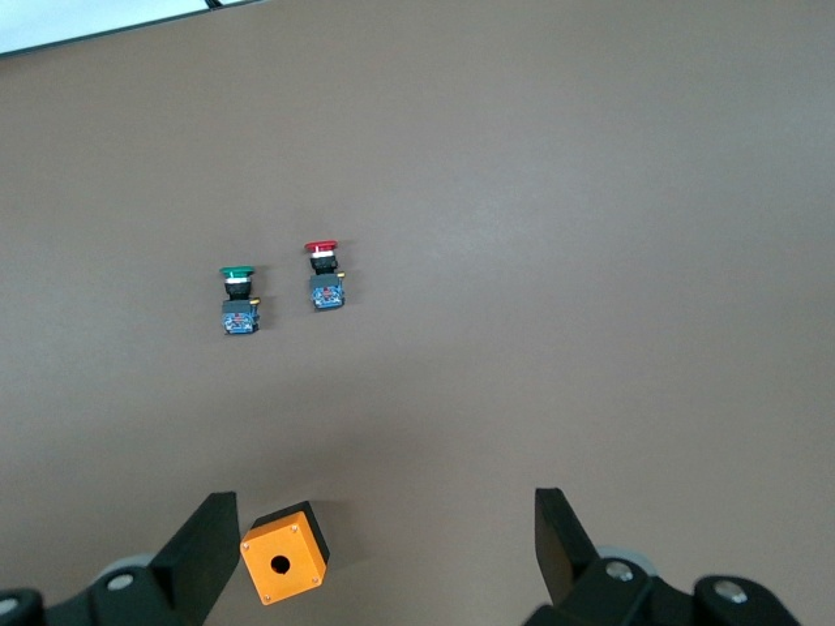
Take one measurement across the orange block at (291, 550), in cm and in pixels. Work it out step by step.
Actual span ≈ 8.7 cm
Opposite edges: (248, 568), (322, 538)
Span in the image = sqrt((322 - 248)^2 + (568 - 538)^2) = 80 px
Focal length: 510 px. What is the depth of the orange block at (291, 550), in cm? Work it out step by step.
Depth = focal length * actual span / span in the image = 510 * 8.7 / 80 = 55.5 cm
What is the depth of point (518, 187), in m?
0.603
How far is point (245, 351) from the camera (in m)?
0.611
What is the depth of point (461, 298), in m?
0.611
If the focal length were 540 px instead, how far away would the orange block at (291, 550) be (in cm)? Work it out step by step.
Depth = focal length * actual span / span in the image = 540 * 8.7 / 80 = 58.7 cm
